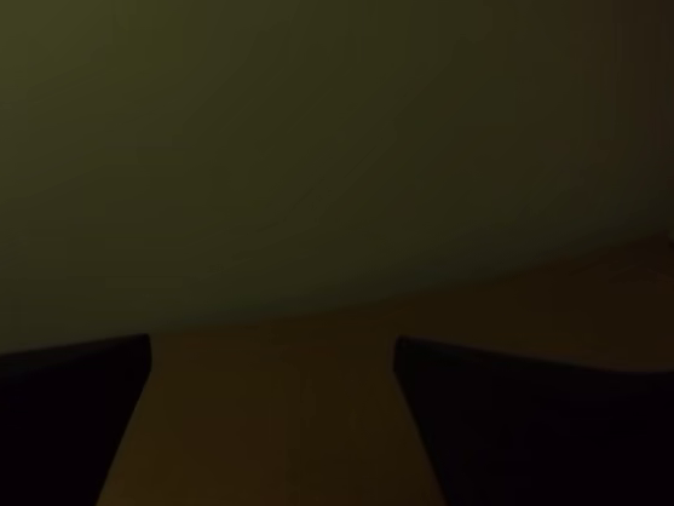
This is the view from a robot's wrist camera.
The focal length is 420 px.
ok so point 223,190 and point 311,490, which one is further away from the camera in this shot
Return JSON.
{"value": "point 223,190"}

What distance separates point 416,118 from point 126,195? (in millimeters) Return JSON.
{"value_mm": 421}

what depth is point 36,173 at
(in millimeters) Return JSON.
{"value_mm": 473}

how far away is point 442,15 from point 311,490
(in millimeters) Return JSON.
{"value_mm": 609}

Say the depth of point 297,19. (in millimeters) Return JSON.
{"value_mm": 499}

